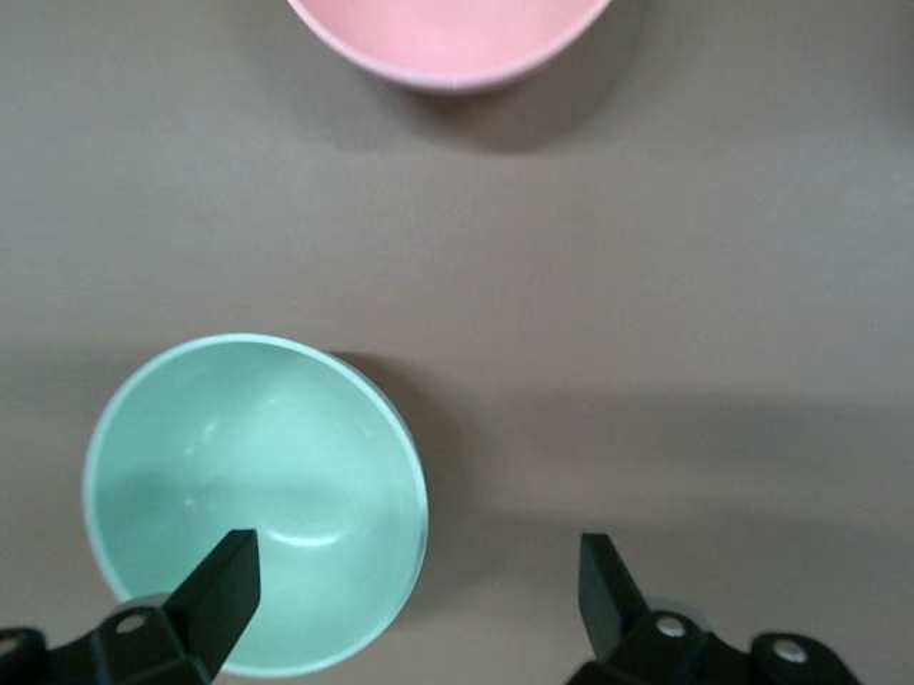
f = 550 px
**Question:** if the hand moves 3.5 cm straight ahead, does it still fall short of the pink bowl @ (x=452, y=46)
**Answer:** Yep.

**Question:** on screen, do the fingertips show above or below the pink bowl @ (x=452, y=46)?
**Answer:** Below.

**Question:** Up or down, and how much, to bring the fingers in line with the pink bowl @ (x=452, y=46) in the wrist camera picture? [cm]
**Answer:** 17.2 cm up.

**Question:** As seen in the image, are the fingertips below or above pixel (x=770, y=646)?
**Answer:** Above.

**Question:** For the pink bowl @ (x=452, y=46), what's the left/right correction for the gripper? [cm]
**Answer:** 0.8 cm right.

